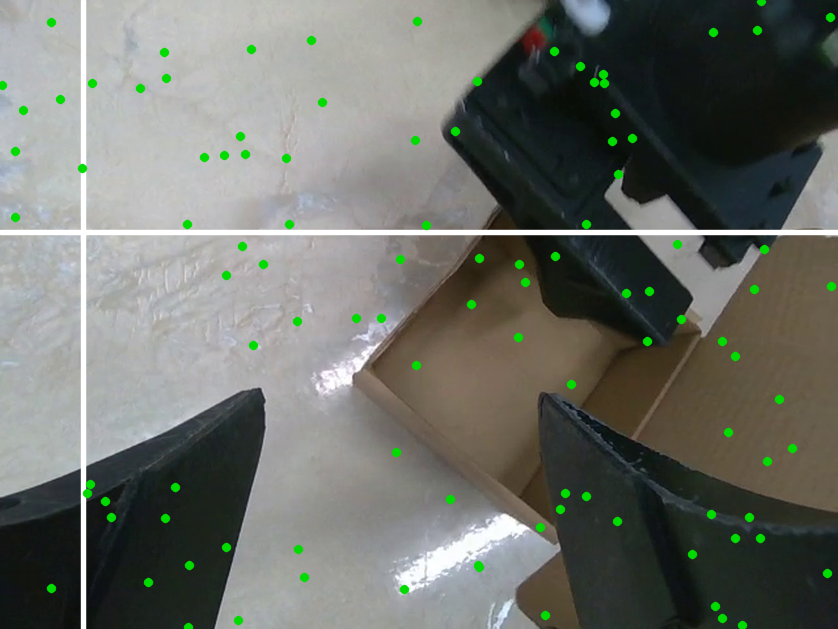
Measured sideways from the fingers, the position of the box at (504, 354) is 0.05 m to the right.
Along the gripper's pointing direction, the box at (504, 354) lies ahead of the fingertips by 0.08 m.
